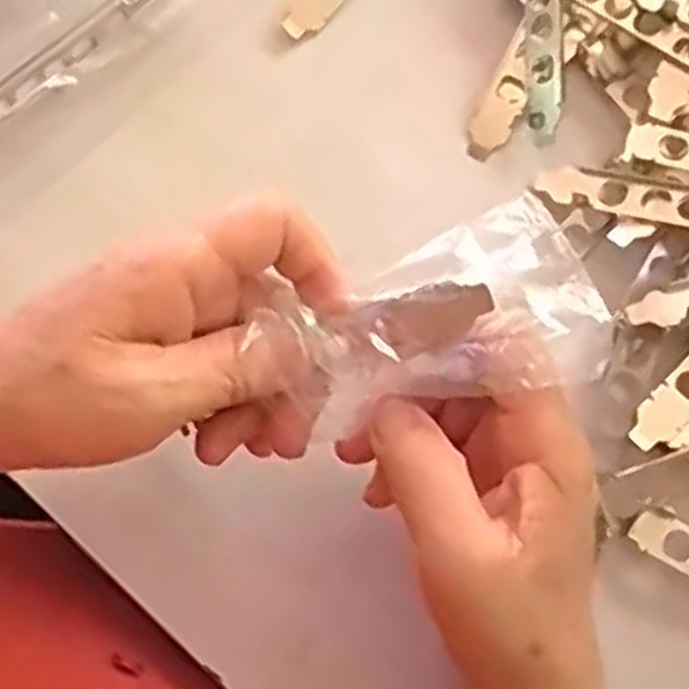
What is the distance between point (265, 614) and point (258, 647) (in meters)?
0.013

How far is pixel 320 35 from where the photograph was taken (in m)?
0.438

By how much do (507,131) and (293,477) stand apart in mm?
183

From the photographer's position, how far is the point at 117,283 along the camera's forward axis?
29.2 cm

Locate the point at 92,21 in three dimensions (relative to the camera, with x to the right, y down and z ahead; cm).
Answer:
(-11.2, -14.4, 42.5)

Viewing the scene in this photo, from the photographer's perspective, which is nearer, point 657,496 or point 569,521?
point 569,521

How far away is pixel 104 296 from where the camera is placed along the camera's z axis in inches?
11.48

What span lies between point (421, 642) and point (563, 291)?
160mm

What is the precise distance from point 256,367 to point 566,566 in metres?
0.121

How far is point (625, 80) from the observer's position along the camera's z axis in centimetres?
42.0

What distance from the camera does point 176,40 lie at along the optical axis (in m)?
0.436

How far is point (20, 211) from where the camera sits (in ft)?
1.420

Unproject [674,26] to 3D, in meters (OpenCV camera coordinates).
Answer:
(0.148, -0.142, 0.404)

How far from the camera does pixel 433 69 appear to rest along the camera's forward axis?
1.414 feet

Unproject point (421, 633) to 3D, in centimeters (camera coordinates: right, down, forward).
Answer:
(3.2, 11.7, 37.8)

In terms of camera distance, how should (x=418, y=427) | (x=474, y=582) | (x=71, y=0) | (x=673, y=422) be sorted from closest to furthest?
(x=474, y=582)
(x=418, y=427)
(x=673, y=422)
(x=71, y=0)

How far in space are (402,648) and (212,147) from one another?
236mm

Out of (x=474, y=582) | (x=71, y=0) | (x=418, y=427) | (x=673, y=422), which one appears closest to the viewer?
(x=474, y=582)

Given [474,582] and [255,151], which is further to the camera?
[255,151]

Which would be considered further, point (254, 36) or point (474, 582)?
point (254, 36)

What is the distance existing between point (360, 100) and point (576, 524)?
230mm

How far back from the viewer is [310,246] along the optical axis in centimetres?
31.3

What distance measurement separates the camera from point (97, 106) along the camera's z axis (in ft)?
1.414
